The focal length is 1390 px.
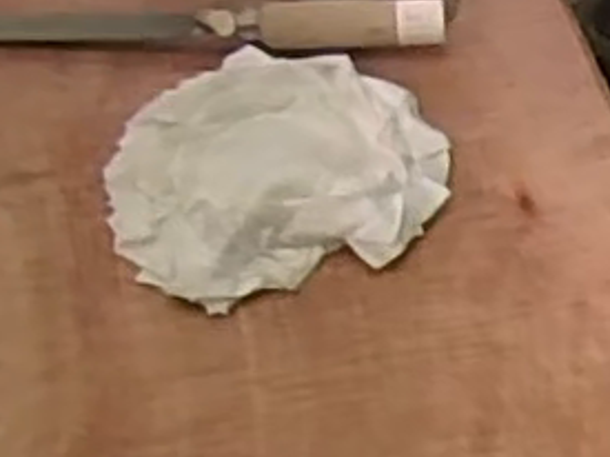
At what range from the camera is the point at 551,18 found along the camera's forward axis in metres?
0.834

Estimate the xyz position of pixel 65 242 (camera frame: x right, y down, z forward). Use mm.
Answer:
(-124, 8, 747)

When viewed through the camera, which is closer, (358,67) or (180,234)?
(180,234)

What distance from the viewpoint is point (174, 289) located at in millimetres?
716

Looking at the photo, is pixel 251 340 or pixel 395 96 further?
pixel 395 96

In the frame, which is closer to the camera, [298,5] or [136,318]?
[136,318]

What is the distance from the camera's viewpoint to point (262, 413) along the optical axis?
0.679 meters

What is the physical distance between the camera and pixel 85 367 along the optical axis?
0.703 meters

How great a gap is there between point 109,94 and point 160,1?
0.234ft

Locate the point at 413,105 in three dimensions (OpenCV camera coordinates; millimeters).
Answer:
(61, -69, 784)

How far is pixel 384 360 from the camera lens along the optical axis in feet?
2.280

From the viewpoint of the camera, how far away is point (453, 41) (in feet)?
2.682

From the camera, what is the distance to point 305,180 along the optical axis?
730 mm

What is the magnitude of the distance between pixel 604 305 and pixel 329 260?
0.474ft

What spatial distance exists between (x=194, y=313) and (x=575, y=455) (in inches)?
8.10

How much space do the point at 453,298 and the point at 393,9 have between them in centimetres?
18.6

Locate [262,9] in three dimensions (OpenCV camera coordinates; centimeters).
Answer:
(-2.4, -12.5, 81.2)

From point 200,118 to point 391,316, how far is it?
161 millimetres

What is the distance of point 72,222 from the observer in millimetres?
753

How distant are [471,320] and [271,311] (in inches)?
4.01

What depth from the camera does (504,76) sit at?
80.2 centimetres
